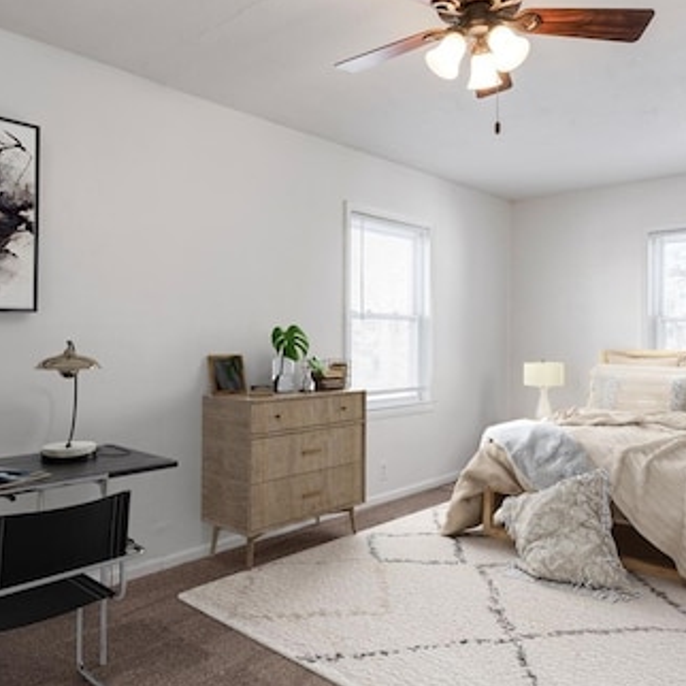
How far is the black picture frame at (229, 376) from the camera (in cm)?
396.7
